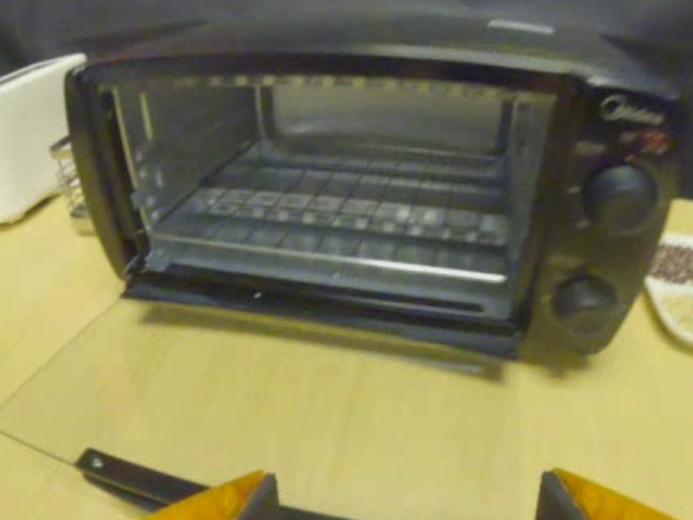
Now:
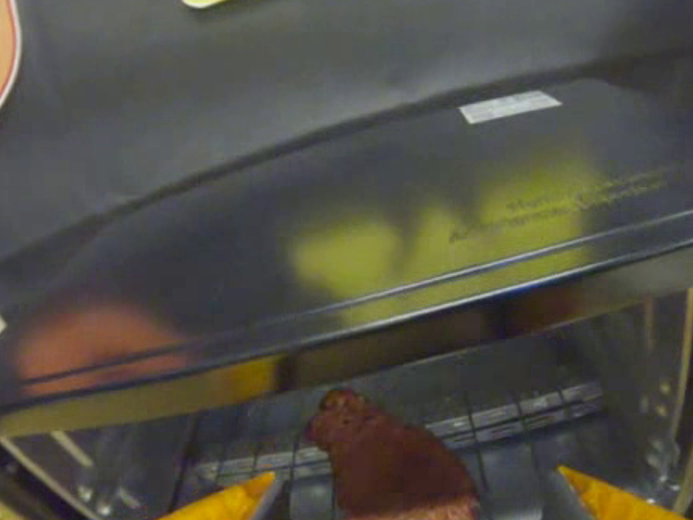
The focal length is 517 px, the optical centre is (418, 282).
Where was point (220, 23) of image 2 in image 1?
out of view
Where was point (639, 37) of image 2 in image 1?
[672, 34]
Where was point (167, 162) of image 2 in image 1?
[272, 5]
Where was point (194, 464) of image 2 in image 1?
[200, 188]
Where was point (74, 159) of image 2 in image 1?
out of view
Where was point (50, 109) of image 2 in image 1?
out of view
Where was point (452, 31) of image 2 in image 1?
out of view
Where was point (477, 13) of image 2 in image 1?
out of view
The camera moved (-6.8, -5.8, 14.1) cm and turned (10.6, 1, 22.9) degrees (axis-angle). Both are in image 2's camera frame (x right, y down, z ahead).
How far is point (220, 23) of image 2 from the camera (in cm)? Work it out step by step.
In image 1: out of view, so can't triangulate
Depth ≈ 40.8 cm
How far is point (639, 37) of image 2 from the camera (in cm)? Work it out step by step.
In image 1: (672, 34)
Lens distortion: too large to triangulate
Depth ≈ 45.0 cm
